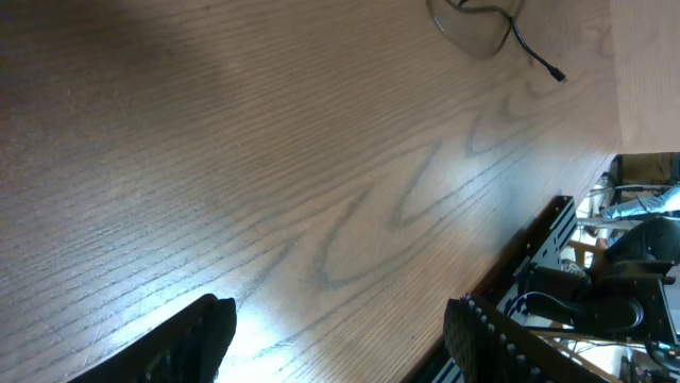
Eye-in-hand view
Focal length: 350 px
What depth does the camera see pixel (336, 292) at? Approximately 28.8 centimetres.
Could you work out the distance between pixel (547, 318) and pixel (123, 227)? Best guess: 45.3 centimetres.
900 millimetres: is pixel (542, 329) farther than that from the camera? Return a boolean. false
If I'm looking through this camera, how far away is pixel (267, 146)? 24.4 centimetres, roughly.
